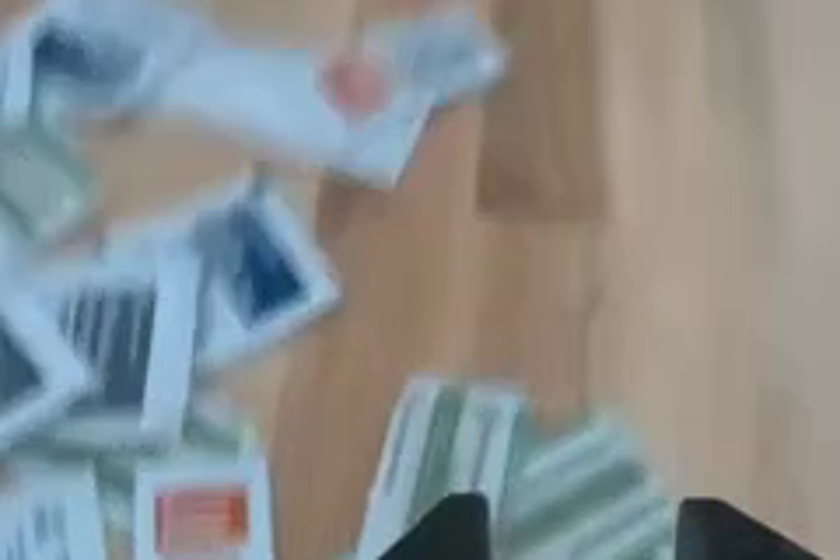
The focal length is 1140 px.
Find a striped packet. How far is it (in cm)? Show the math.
Location: (456, 418)
Endpoints: (380, 463), (506, 492)
Size in pixels = √((506 − 380)² + (492 − 463)²) = 129 px
True size ≈ 3.2 cm
Depth = focal length × true size / size in pixels = 1140 × 3.2 / 129 = 28.3 cm
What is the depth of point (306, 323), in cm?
29.7
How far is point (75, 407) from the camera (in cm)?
27.6
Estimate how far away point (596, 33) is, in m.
0.35
